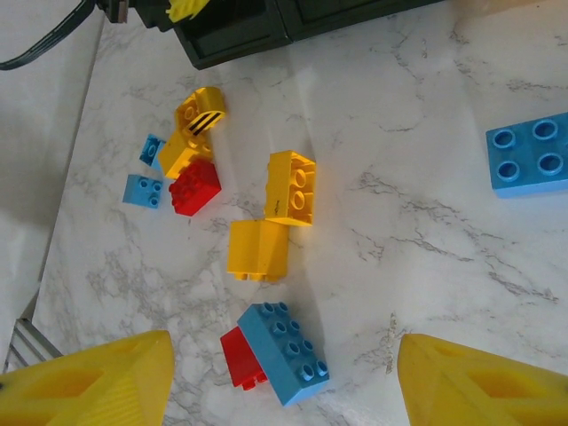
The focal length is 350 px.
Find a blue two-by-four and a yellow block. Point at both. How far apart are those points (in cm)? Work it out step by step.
Blue two-by-four: at (285, 351), depth ≈ 21.7 cm
Yellow block: at (292, 186), depth ≈ 24.6 cm
Difference across the image ≈ 10.5 cm
Depth difference = 24.6 − 21.7 = 2.9 cm
Total distance = √(difference across the image² + depth difference²) = √(10.5² + 2.9²) = 10.9 cm
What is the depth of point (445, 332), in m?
0.188
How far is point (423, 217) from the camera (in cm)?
20.6
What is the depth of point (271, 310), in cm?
23.8
